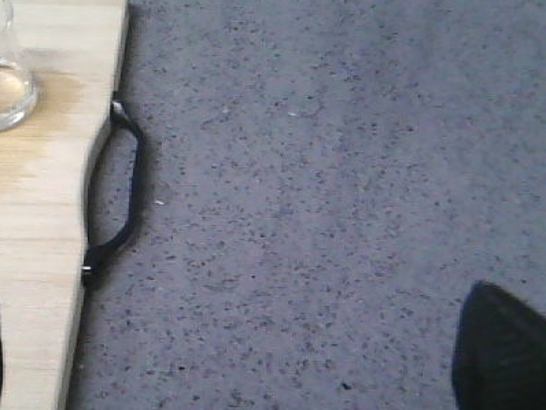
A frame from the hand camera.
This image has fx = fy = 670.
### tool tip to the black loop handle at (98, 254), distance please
~21.1 centimeters

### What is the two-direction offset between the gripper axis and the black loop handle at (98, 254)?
left 6.4 centimeters, down 8.5 centimeters

